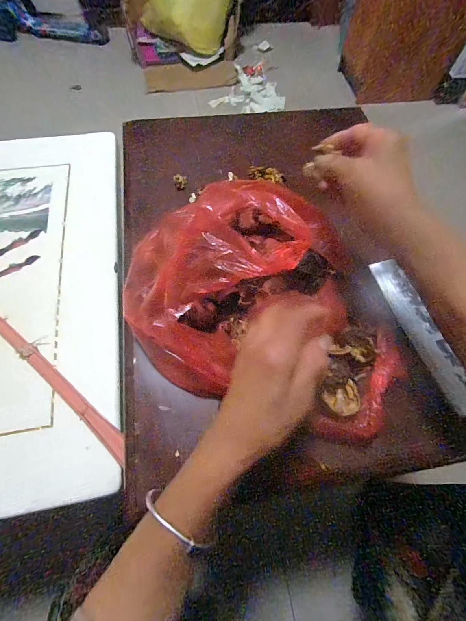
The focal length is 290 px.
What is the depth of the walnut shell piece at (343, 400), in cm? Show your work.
Endpoints: (321, 397), (360, 397)
True span ≈ 4.0 cm
Apparent span = 360 - 321 = 39 px
Depth = focal length · true span / apparent span = 290 · 4.0 / 39 = 29.7 cm
